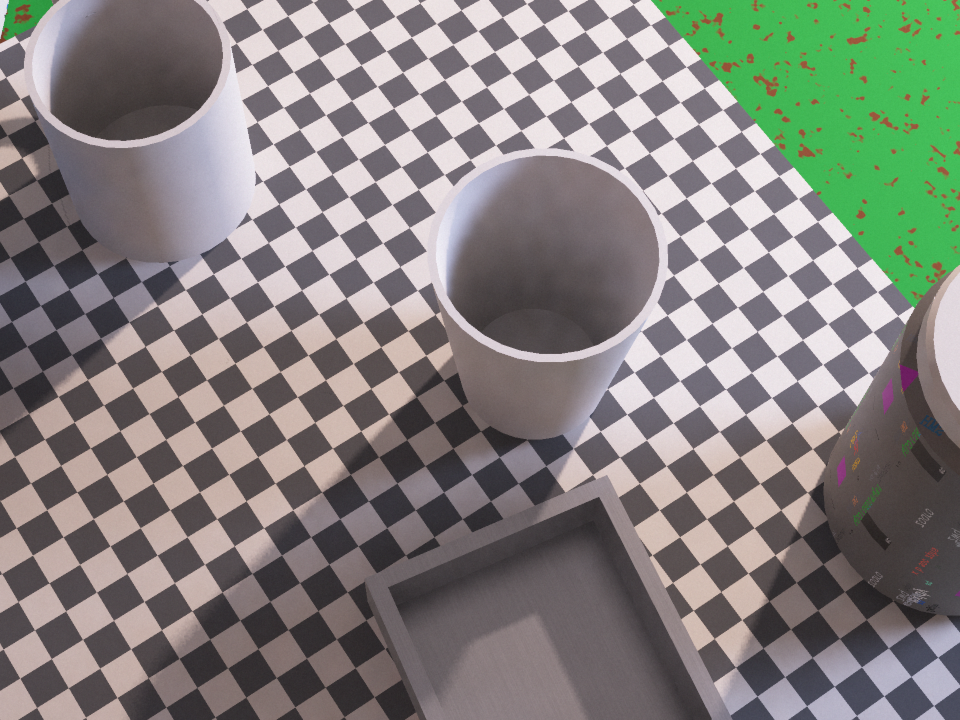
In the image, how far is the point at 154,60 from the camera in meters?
0.690

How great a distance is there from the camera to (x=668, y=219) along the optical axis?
2.322ft

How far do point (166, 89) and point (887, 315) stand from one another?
0.311 m

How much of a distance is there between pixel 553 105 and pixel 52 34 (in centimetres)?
21.2

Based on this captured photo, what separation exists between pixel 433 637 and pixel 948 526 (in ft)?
0.627

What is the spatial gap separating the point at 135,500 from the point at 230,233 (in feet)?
0.392

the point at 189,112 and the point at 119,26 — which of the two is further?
the point at 189,112

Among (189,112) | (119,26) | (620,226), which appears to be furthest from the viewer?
(189,112)

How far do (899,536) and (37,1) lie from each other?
0.432 m

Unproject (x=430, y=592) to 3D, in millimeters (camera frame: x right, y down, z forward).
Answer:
(-19, 87, 638)

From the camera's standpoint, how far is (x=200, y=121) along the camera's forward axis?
0.620 m

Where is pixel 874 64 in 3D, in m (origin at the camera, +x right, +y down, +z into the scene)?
(0.172, -0.128, 0.742)

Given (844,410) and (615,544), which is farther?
(844,410)

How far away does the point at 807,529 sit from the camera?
25.75 inches

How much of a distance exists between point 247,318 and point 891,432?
0.264 meters

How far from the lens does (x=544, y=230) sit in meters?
0.639

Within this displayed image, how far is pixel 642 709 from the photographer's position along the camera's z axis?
62.2 centimetres

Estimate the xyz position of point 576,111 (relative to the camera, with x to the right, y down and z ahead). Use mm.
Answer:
(41, -106, 728)

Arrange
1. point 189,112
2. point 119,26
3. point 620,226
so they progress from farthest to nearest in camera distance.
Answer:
point 189,112, point 119,26, point 620,226

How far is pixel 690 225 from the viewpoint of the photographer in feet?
2.319

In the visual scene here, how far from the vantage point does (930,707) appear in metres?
0.627

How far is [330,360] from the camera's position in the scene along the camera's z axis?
679mm
